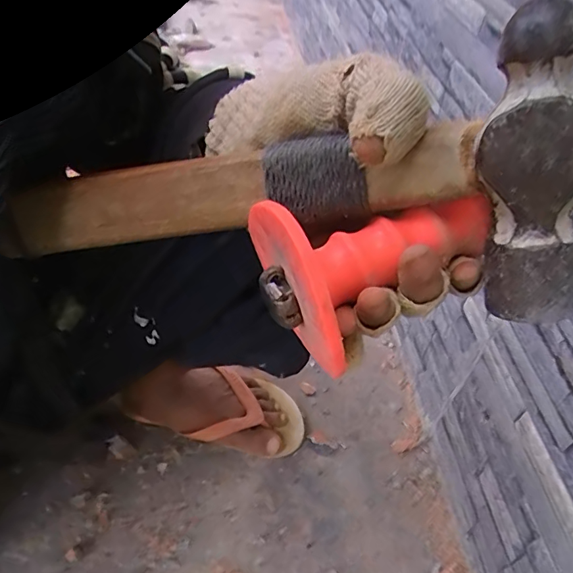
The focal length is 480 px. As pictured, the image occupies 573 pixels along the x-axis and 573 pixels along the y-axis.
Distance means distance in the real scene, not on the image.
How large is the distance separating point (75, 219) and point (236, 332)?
138mm

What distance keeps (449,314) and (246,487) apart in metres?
0.30

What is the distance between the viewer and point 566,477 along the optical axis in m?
0.35

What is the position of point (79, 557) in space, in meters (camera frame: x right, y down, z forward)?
(-0.206, 0.271, 0.471)

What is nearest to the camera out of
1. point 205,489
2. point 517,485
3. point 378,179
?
point 378,179

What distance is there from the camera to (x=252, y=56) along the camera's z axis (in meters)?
1.23

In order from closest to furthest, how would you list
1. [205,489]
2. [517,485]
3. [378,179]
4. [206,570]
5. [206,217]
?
[378,179] → [206,217] → [517,485] → [206,570] → [205,489]

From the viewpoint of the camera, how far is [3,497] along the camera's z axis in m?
0.50

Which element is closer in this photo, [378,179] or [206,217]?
[378,179]

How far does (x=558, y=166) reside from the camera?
16.2cm

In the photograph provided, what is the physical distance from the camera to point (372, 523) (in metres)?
0.52

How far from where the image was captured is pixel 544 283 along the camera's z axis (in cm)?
17.8

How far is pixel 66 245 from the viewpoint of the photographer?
260mm

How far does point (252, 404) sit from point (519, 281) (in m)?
0.42

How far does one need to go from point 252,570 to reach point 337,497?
4.63 inches

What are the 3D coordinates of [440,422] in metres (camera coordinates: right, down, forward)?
(0.180, 0.160, 0.554)

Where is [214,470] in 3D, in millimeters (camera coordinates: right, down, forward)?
(-82, 210, 540)

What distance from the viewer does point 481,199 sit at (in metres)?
0.18

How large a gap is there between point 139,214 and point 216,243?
0.209 ft

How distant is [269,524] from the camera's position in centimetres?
50.6

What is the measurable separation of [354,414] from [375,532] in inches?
5.48

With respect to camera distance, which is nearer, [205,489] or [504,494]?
[504,494]

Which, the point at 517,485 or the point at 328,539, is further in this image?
the point at 328,539
